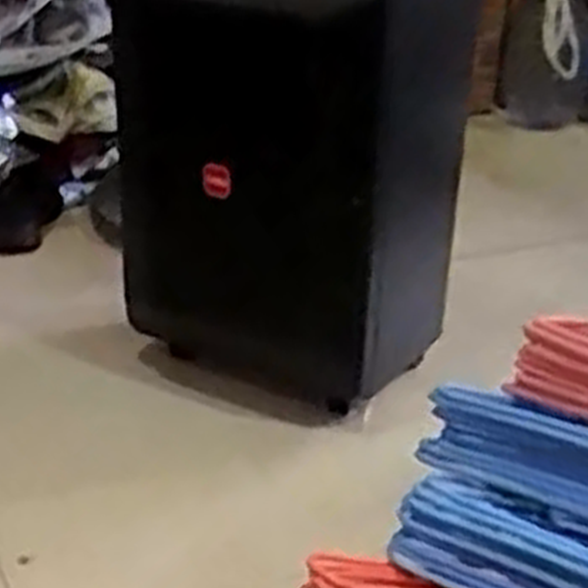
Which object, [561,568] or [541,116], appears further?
[541,116]

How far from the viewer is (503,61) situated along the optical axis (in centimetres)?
245.4

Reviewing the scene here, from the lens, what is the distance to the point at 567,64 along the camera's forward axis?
7.700 feet

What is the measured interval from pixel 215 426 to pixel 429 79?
1.612 ft

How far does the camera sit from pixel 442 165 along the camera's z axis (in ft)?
4.646

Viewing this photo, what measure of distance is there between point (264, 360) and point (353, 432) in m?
0.139

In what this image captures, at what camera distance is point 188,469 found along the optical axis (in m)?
1.347

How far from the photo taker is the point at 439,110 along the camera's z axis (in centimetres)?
140.2

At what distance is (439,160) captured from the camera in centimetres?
141.2

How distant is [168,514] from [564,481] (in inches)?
32.59

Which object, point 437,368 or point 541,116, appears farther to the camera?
point 541,116

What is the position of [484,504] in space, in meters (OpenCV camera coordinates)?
(0.097, 0.108, 0.574)

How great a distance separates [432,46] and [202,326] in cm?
42.6

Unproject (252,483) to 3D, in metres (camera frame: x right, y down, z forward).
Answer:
(-0.048, 0.223, 1.300)

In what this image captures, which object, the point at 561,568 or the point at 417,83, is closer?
the point at 561,568

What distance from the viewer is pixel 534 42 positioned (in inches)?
94.21

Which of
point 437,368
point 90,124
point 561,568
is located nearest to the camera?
point 561,568

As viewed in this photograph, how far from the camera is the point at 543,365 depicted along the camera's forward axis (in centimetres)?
61.3

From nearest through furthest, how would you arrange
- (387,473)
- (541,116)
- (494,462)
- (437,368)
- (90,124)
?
(494,462) < (387,473) < (437,368) < (90,124) < (541,116)

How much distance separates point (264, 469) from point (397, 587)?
77.3 cm

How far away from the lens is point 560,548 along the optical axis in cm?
52.3

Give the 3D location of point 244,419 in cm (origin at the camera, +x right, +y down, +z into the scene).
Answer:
(-6.2, 15.6, 137.7)

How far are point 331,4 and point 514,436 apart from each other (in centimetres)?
63.0
